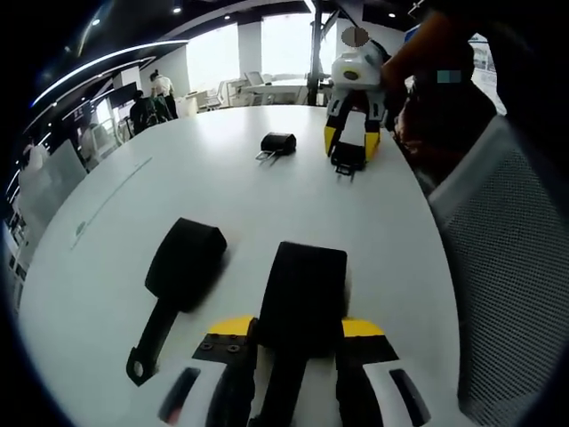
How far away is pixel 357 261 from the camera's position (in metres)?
0.14

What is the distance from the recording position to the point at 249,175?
0.22 meters

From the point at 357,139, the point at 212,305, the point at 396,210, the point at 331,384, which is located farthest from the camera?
the point at 357,139

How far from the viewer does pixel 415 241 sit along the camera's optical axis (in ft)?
0.51

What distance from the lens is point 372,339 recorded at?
73 millimetres

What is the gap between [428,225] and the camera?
16.9 cm

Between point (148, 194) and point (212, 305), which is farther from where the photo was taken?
point (148, 194)

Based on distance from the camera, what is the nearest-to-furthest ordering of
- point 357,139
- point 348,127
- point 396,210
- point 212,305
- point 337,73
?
point 212,305 < point 396,210 < point 337,73 < point 357,139 < point 348,127

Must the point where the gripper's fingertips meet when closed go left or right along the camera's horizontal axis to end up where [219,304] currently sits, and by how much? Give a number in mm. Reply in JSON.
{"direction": "left", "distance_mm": 56}

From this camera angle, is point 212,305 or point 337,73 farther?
point 337,73

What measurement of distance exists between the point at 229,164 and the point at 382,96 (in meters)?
0.26

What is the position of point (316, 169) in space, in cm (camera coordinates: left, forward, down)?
(-3.1, 23.2, -7.5)

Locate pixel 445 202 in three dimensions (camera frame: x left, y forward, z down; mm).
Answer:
(-200, 185, -33)

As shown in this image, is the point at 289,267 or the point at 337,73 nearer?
the point at 289,267

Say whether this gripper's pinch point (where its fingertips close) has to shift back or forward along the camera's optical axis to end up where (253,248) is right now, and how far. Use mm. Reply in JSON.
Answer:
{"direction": "forward", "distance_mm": 35}

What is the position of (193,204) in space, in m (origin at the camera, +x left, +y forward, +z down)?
(0.112, 0.189, -0.027)

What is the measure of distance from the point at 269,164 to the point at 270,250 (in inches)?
5.49

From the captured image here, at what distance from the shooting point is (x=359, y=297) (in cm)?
12.3

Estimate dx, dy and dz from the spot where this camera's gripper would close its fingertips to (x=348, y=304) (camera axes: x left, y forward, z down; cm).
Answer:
(-3.5, 0.4, -0.5)

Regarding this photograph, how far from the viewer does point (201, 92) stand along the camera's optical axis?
3363 millimetres

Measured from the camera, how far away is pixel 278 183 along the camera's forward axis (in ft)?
0.69

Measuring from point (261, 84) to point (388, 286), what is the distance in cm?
280.0

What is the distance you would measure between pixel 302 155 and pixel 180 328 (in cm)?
25.4

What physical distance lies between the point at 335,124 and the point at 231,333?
0.30 m

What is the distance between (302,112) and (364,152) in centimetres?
30.3

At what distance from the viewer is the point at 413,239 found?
15.7cm

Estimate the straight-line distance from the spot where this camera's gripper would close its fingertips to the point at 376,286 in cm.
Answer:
6.2
